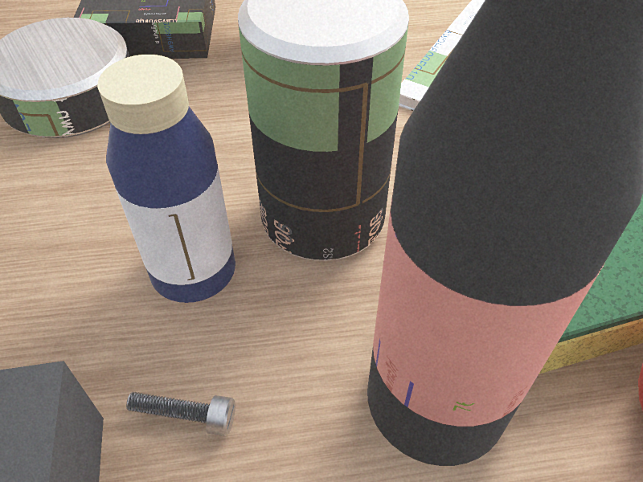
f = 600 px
> what is distance of the bottle at pixel (166, 178) to the camera
(1) 7.1 cm
(2) 12.7 cm
(3) 22.7 cm
3
> How far is the can at pixel (323, 117) from where the picture was taken?
(1) 15.6 cm
(2) 22.9 cm
(3) 10.6 cm
(4) 7.3 cm
2
> Could you estimate how far the bolt at pixel (187, 410) is from the camera?
(1) 37.1 cm
(2) 24.2 cm
(3) 15.7 cm
(4) 10.3 cm
2
> Which is at less depth: point (169, 443) or point (21, 463)?
(1) point (21, 463)
(2) point (169, 443)
1
> How far is point (14, 154) from me, looking through this camera?
(1) 35.5 cm
(2) 74.9 cm
1
> Estimate the distance that separates the bolt at pixel (187, 410) and the bottle at pixel (166, 178).
(1) 2.7 cm
(2) 9.3 cm
(3) 5.0 cm
2
> Please verify whether the lens is less than 60 cm from point (248, 280).
(1) No
(2) Yes
2
> Which object lies further away from the lens, point (14, 382) or point (249, 153)?
(1) point (14, 382)
(2) point (249, 153)
2
